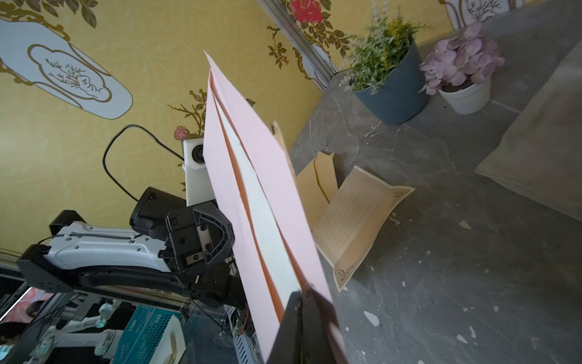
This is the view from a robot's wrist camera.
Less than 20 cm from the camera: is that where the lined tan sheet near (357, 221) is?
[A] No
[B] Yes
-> A
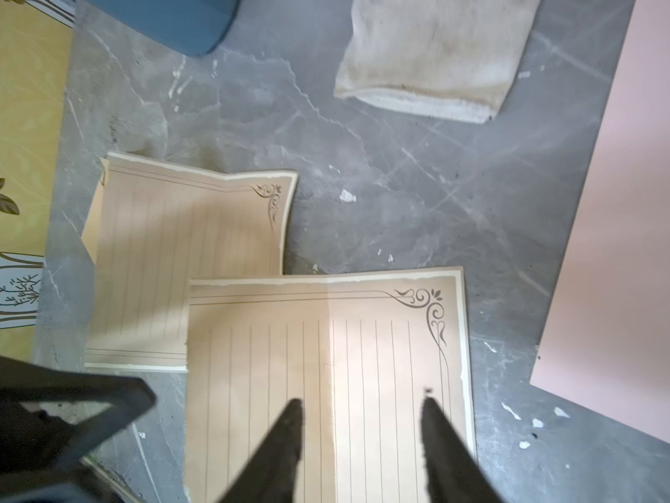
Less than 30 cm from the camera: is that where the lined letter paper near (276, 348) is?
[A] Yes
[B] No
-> A
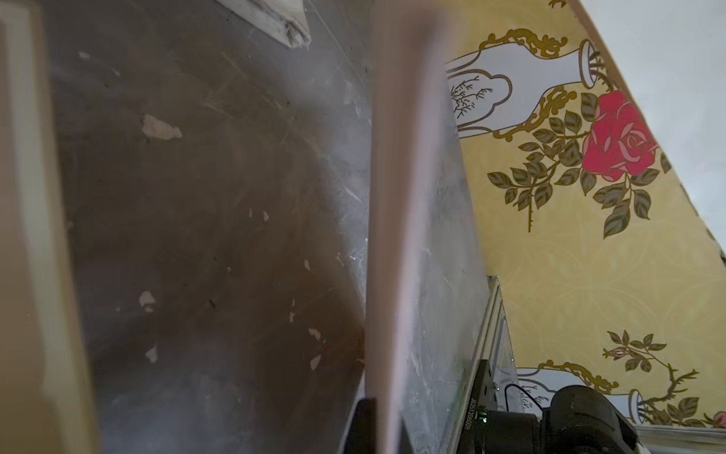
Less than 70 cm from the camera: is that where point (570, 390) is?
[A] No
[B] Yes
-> B
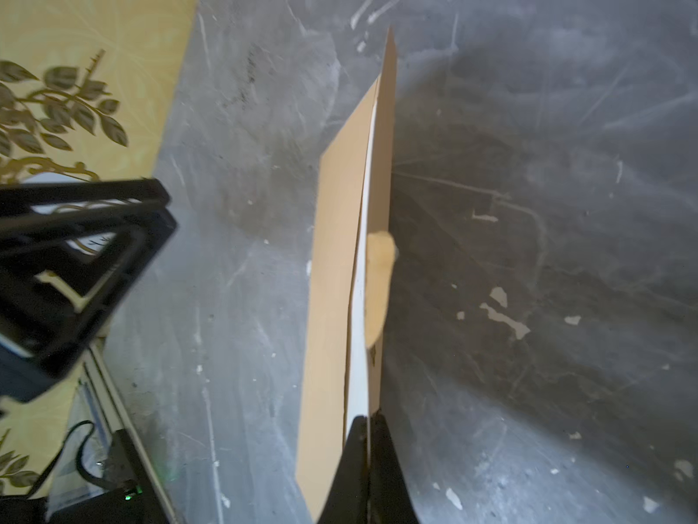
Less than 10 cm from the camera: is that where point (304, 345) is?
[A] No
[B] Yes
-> A
